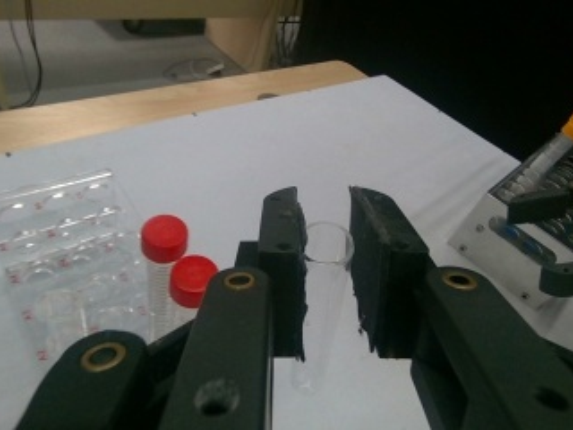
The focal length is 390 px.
(1) Which is closer to the camera if you compare the surface at (321, 58) and the rack at pixel (49, 223)?
1) the rack at pixel (49, 223) 2) the surface at (321, 58)
Solution: 1) the rack at pixel (49, 223)
(2) What's the distance from my viewpoint to the surface at (122, 137)?
1) 82.2 cm 2) 41.4 cm
Solution: 2) 41.4 cm
(3) Would the surface at (205, 283) be farther from the viewpoint than the surface at (203, 58)?
1) Yes 2) No
Solution: 2) No
(4) As seen in the photo, which lies farther from the camera: the surface at (561, 205) or the surface at (280, 72)?
1) the surface at (561, 205) 2) the surface at (280, 72)
Solution: 2) the surface at (280, 72)
(5) depth from camera for the surface at (432, 210)
1) 30.6 cm 2) 45.1 cm
Solution: 2) 45.1 cm
(6) Give the 3D distance separating the surface at (122, 137) and the rack at pixel (49, 223).
1) 20.5 cm 2) 32.5 cm
Solution: 1) 20.5 cm
